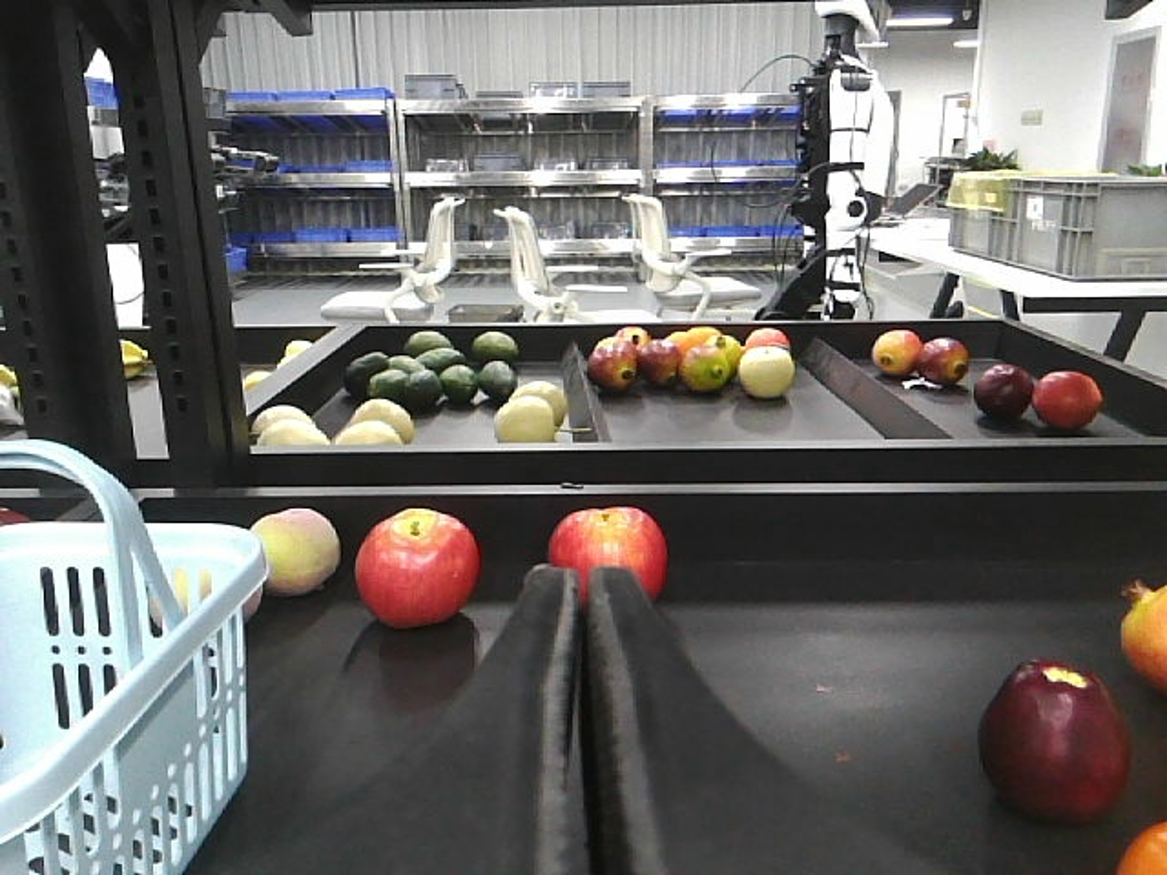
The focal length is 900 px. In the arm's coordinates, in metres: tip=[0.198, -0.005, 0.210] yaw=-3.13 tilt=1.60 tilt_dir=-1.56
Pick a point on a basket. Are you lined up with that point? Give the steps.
Basket: pixel (123, 706)
Going straight down, the gripper lands: below the picture
Offset right in the picture ≈ -0.186 m
Offset up in the picture ≈ 0.220 m
Picture right, in the arm's axes = (cos(yaw), sin(yaw)) = (cos(-3.13), sin(-3.13)) = (-1.000, -0.012)
Picture up, in the arm's axes = (-sin(yaw), cos(yaw)) = (0.012, -1.000)
Move = offset right * picture right + offset up * picture up = -0.186 * (-1.000, -0.012) + 0.220 * (0.012, -1.000) = (0.189, -0.218) m
Target = tip + move = (0.198, -0.005) + (0.189, -0.218) = (0.387, -0.223) m
Distance to move = sqrt(0.189^2 + (-0.218)^2) = 0.289 m
Lined up (within 0.02 m)? 0.289 >= 0.02, so no
